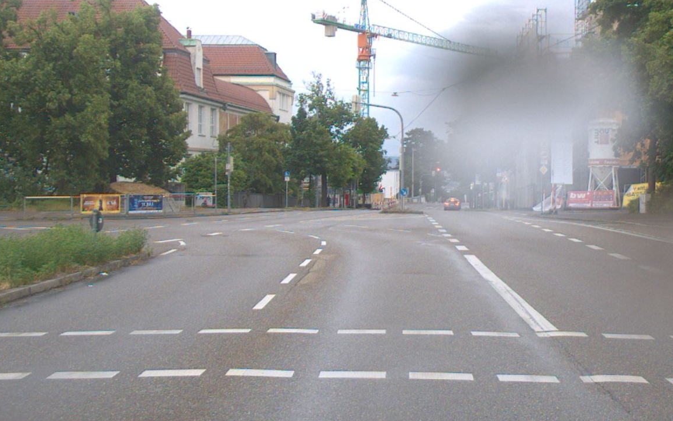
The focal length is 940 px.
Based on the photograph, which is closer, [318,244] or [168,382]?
[168,382]

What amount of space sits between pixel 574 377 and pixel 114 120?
2143 inches

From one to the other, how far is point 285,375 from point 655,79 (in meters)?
33.2

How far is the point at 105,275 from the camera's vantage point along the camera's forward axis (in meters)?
16.5

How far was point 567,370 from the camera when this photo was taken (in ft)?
25.5

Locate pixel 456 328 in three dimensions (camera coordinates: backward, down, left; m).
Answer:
(-9.84, 1.17, -1.26)

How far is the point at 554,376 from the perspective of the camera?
7.44 m

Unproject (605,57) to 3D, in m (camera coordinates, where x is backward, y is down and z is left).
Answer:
(-51.43, -8.10, -14.97)

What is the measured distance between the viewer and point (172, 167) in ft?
212

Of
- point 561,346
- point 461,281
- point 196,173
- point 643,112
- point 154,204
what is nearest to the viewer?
point 561,346

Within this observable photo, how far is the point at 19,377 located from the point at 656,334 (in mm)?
6078

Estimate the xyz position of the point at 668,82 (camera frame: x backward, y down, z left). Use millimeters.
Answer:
(-36847, -4876, -13321)

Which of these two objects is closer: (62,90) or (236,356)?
(236,356)

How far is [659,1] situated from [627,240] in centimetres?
1911

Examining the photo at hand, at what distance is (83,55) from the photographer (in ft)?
167

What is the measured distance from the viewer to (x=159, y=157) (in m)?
62.4

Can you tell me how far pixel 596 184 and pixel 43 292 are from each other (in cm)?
6627

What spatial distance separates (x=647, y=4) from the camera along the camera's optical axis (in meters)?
41.1

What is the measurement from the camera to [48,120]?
53.1 m

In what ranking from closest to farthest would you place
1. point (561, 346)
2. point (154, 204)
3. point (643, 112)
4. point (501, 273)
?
point (561, 346), point (501, 273), point (643, 112), point (154, 204)

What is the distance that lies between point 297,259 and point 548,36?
58306 millimetres

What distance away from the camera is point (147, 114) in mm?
59565

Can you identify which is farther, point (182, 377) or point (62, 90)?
point (62, 90)
